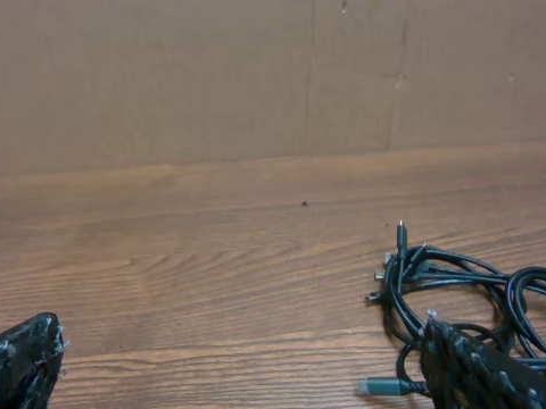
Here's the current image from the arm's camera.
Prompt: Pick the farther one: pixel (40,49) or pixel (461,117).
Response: The farther one is pixel (461,117).

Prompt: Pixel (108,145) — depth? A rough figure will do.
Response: About 58 centimeters.

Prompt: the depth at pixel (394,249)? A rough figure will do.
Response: Pixel (394,249) sits about 41 centimeters away.

